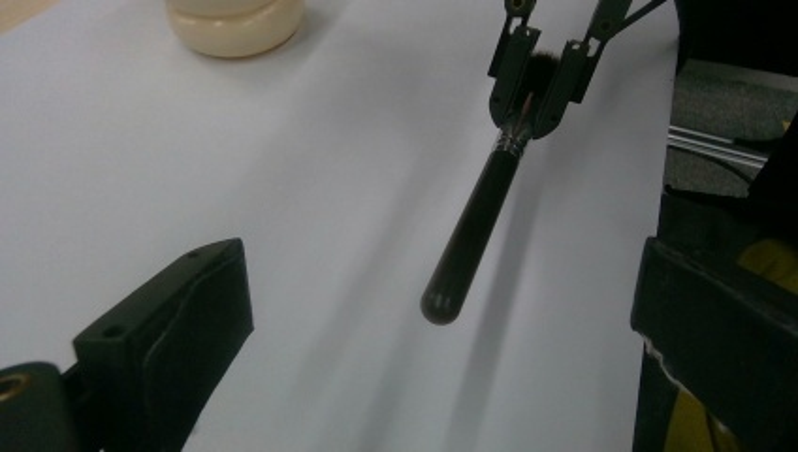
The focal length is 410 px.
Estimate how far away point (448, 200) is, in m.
0.237
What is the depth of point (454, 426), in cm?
17.2
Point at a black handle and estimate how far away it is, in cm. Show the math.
Pixel: (456, 270)
Opposite edges: (454, 230), (485, 243)
Size in the image = √((485 - 454)² + (243 - 230)²) = 34 px
Real size ≈ 1.1 cm
Distance from the camera = focal length × real size / size in the image = 410 × 1.1 / 34 = 13.3 cm
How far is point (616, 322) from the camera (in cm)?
19.7
